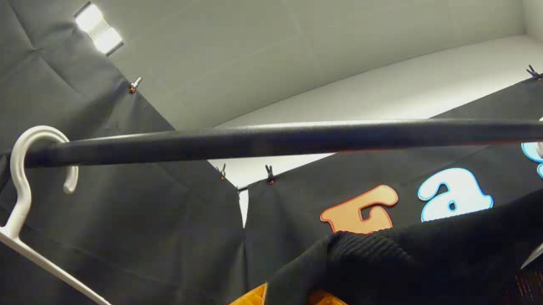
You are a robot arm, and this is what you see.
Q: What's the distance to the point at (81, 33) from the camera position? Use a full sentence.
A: The point at (81, 33) sits 56.0 centimeters from the camera.
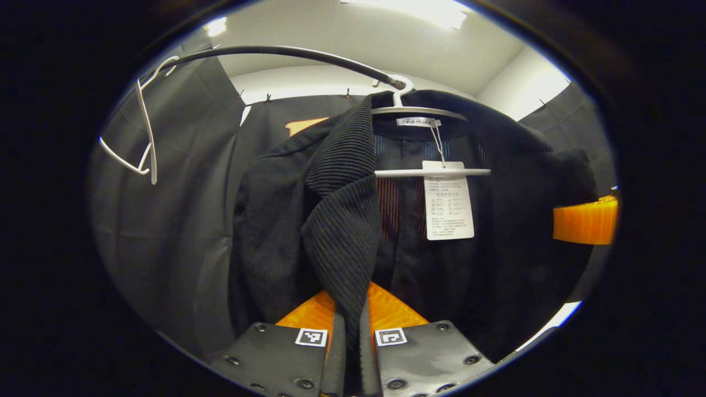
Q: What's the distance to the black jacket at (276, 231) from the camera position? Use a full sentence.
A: The black jacket at (276, 231) sits 12.5 centimeters from the camera.
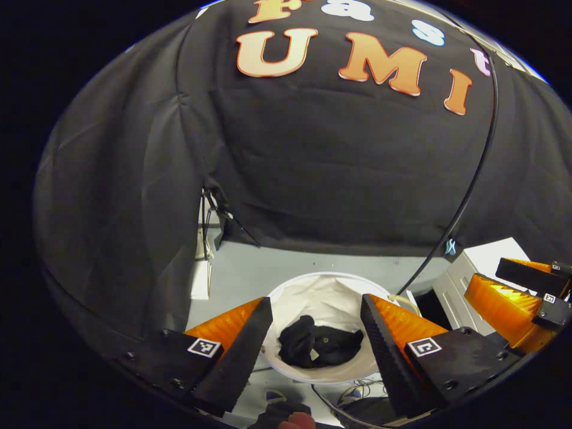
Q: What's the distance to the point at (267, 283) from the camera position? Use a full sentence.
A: The point at (267, 283) sits 85.1 centimeters from the camera.
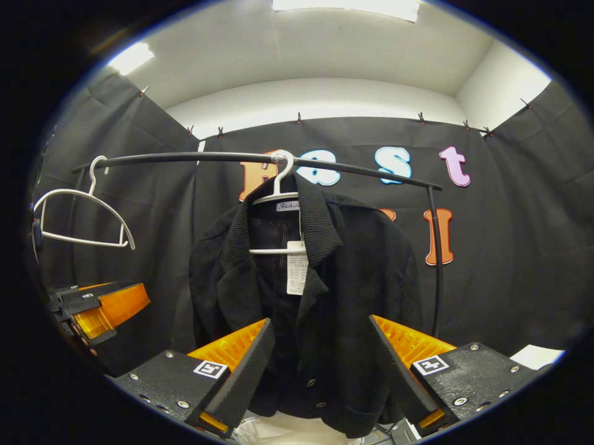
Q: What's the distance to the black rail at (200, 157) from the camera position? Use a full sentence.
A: The black rail at (200, 157) sits 33.4 centimeters from the camera.
